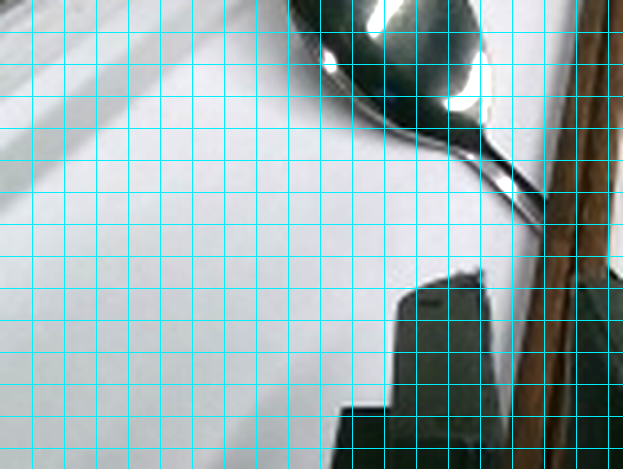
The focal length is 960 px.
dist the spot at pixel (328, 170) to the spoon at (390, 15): 31 mm.
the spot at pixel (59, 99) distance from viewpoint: 178 mm.
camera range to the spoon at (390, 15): 176 mm.
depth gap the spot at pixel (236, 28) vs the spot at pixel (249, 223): 27 mm.
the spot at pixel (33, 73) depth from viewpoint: 182 mm.
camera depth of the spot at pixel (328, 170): 172 mm.
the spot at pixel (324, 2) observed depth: 175 mm.
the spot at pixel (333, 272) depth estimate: 159 mm.
